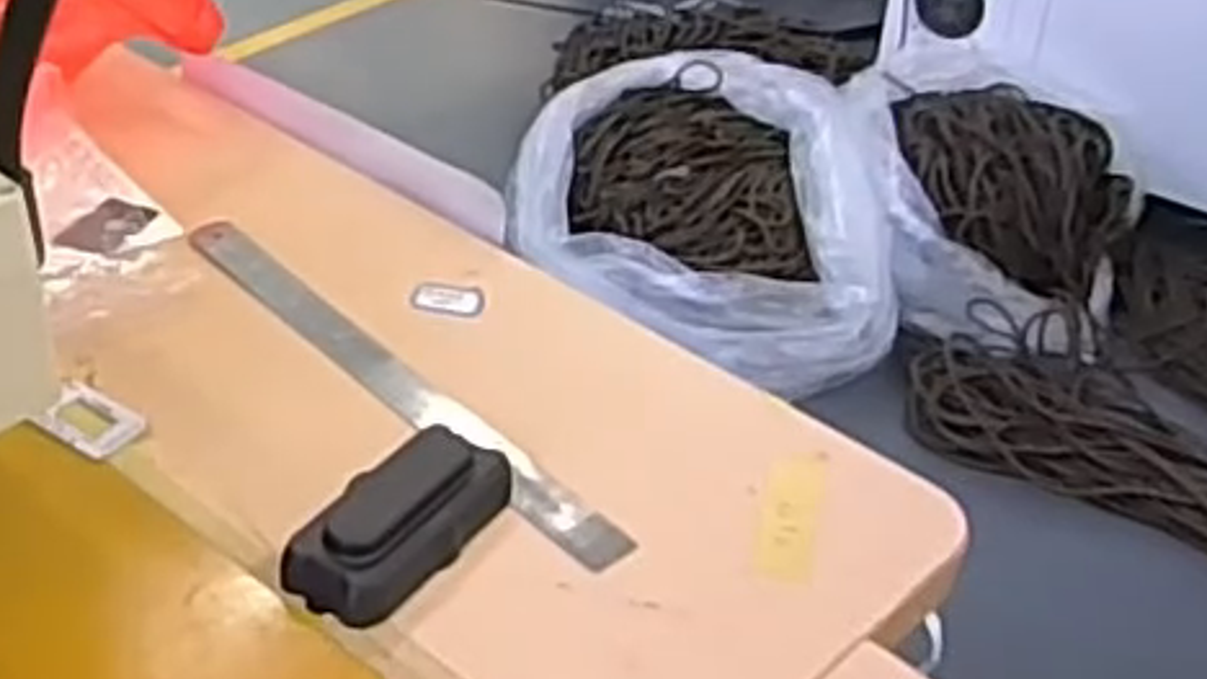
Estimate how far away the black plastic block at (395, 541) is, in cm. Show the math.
Endpoints: (307, 611), (487, 447)
Actual span ≈ 10.1 cm
Span in the image = √((487 - 307)² + (611 - 447)²) = 244 px
Focal length ≈ 1530 px
Depth = focal length × actual span / span in the image = 1530 × 10.1 / 244 = 63.3 cm
